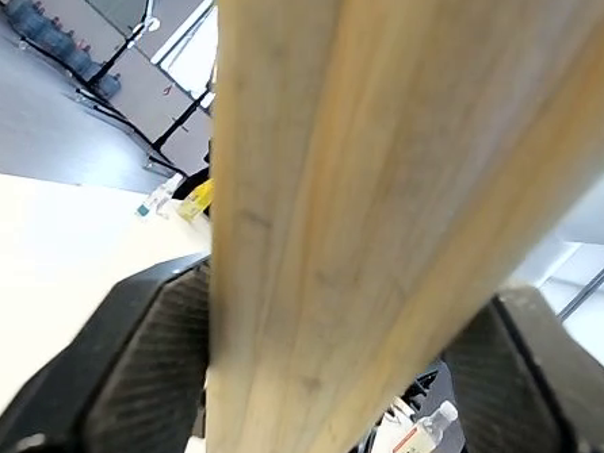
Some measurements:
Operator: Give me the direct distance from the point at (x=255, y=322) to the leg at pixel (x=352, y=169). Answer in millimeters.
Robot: 36 millimeters.
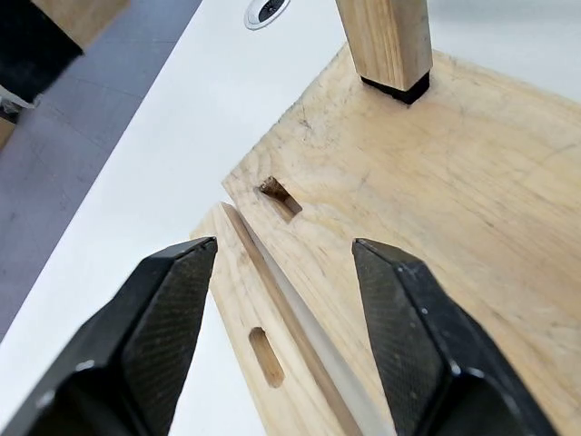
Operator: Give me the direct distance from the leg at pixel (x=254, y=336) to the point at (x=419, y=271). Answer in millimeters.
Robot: 133 millimeters.
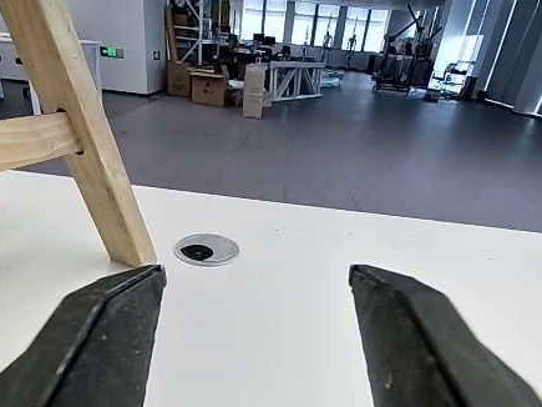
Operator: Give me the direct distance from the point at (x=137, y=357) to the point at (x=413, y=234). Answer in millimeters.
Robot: 376 millimeters.
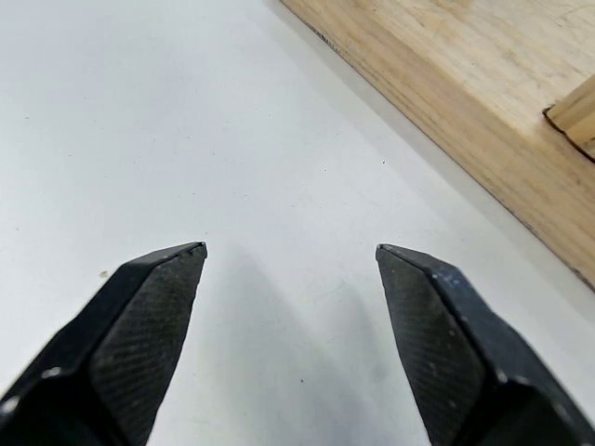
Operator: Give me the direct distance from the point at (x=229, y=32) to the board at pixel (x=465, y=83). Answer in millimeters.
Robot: 137 millimeters.
